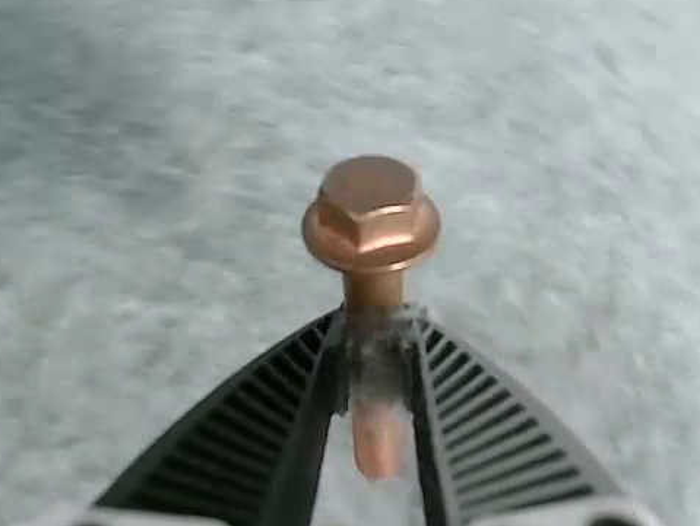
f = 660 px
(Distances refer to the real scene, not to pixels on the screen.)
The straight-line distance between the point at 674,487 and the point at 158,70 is 0.279 m.
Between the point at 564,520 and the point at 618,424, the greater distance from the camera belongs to the point at 618,424.
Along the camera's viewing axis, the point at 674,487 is 0.289 m out.
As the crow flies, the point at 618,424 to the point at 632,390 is 0.016 m.
